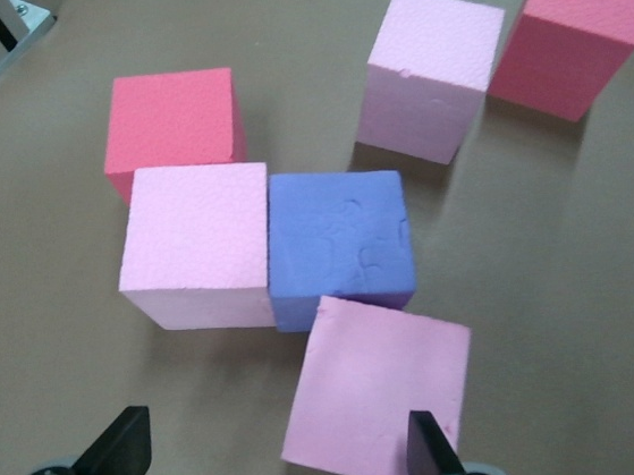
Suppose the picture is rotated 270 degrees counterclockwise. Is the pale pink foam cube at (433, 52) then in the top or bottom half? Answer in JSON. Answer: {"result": "bottom"}
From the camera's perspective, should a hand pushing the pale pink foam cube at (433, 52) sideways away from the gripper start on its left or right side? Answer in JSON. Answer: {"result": "left"}
